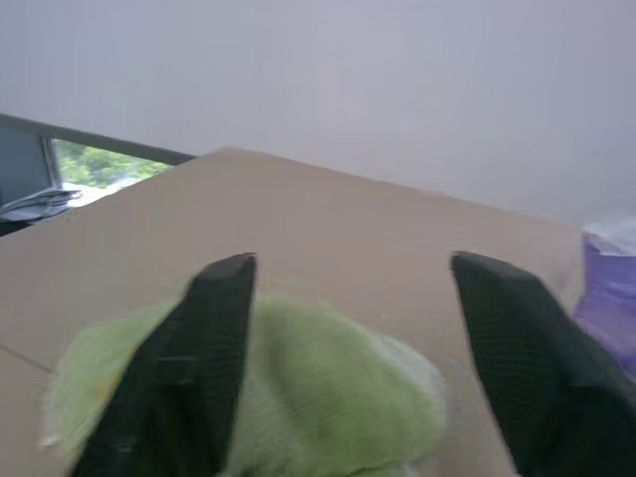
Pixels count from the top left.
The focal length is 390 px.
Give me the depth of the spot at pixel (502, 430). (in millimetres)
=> It's roughly 77 mm from the lens.
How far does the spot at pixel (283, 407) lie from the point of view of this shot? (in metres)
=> Roughly 0.105 m.
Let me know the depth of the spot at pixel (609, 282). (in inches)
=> That's 8.4 in.
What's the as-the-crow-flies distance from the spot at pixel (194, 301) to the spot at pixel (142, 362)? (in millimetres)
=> The distance is about 14 mm.
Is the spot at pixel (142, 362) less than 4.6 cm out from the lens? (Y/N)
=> N
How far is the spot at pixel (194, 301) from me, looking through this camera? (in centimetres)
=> Roughly 7.3 cm.
